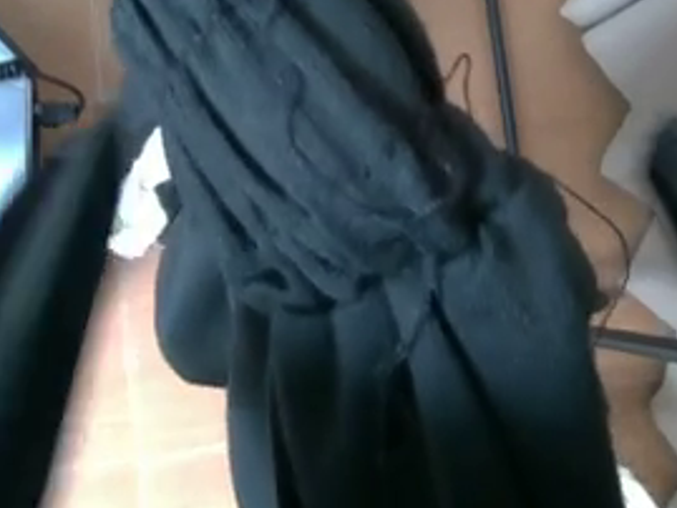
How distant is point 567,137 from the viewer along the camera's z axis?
4.267 feet

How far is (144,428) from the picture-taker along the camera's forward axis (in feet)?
3.938

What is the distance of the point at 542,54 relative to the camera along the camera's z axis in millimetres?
1291

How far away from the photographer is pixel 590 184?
4.287 ft

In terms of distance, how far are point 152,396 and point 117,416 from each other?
5.7 cm

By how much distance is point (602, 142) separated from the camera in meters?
1.311

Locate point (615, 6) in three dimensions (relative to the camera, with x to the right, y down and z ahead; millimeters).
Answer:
(417, -374, 1188)

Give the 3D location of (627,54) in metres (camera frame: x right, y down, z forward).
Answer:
(0.443, -0.307, 1.216)

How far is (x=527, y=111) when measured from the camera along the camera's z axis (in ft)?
4.223

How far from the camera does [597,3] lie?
3.988 ft

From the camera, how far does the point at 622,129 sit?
1263 mm

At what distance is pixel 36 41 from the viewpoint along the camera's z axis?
3.766ft

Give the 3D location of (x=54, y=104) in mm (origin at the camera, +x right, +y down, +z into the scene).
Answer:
(-340, -179, 947)
